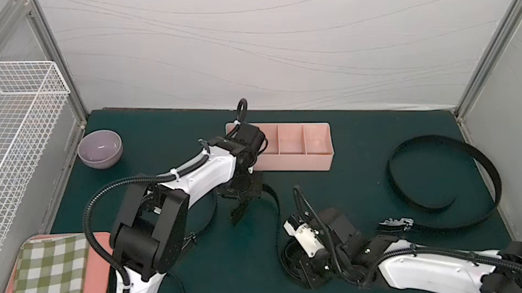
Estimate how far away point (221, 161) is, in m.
0.714
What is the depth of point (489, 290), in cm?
46.5
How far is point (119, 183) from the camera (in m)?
0.539
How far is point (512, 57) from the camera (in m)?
1.051
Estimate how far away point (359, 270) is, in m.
0.659
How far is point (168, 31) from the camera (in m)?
1.055
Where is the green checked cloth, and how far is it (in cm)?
(50, 277), 89.5 cm
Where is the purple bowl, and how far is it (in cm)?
(100, 148), 110.2 cm
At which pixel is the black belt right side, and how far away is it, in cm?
(400, 224), 95.6 cm
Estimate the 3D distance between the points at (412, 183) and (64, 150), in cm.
100.0
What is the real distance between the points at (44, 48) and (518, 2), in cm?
119.6
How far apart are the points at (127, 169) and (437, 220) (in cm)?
84.2
